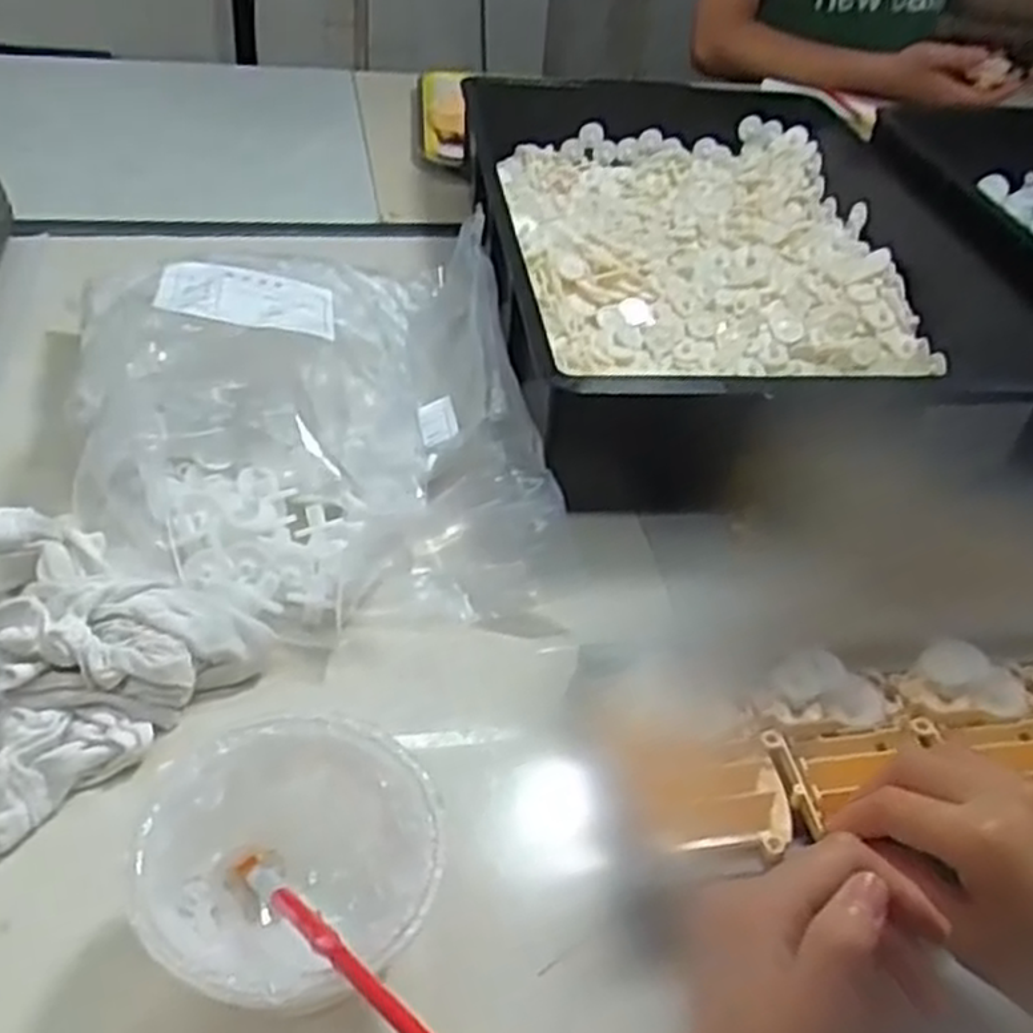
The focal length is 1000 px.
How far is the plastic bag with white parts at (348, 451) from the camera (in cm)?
60.3
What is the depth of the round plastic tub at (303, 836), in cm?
38.7
